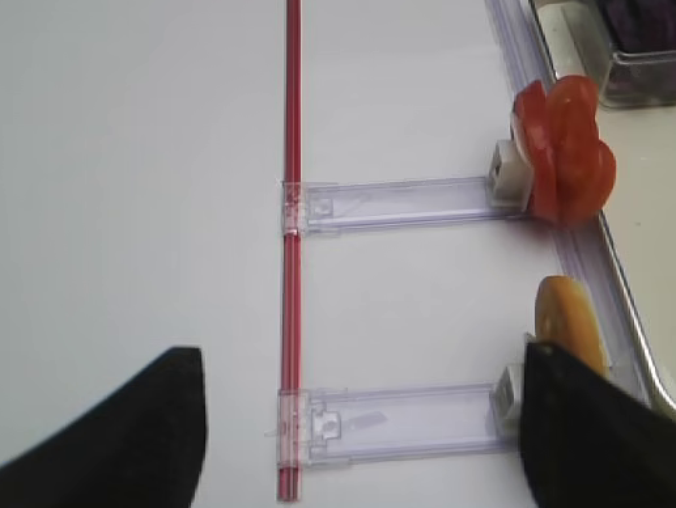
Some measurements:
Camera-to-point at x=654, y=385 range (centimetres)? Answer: 31.5
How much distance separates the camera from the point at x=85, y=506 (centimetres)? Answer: 7.3
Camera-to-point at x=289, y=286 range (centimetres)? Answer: 38.2
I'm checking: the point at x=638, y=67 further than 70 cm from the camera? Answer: no
